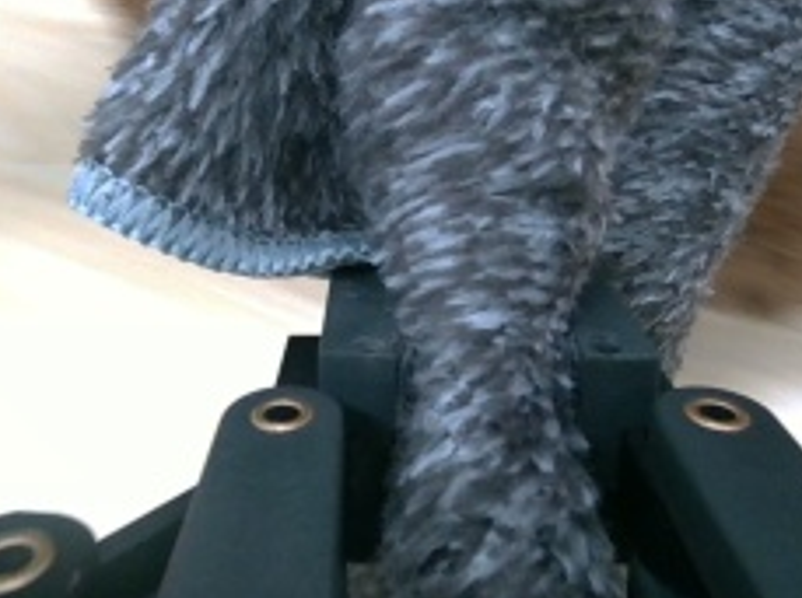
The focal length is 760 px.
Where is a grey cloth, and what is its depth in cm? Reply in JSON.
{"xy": [467, 68], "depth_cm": 8.1}
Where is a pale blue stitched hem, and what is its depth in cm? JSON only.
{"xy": [145, 218], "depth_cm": 9.2}
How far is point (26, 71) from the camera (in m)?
0.292
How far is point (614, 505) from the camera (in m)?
0.078
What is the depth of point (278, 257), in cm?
9.7
